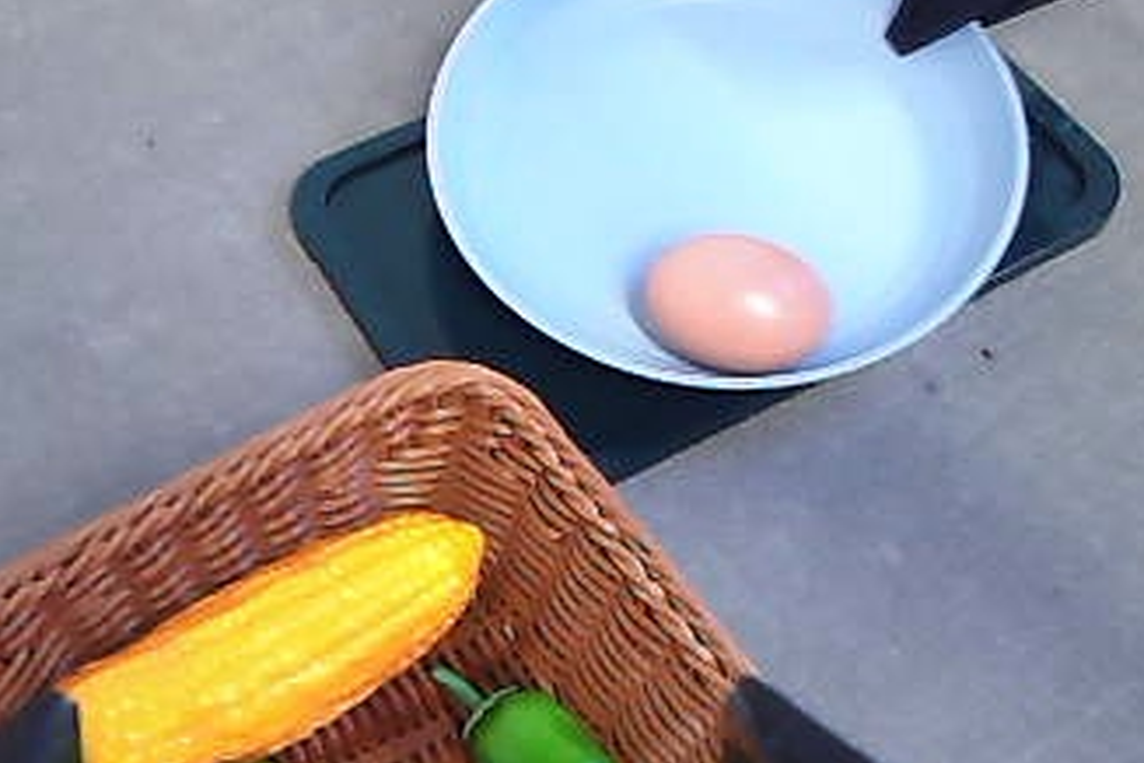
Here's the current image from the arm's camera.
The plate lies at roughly 62.6 centimeters from the camera.
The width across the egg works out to 6.2 centimeters.
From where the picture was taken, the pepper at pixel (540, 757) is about 43.0 centimeters away.
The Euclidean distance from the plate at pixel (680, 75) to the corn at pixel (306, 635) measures 29.7 centimeters.
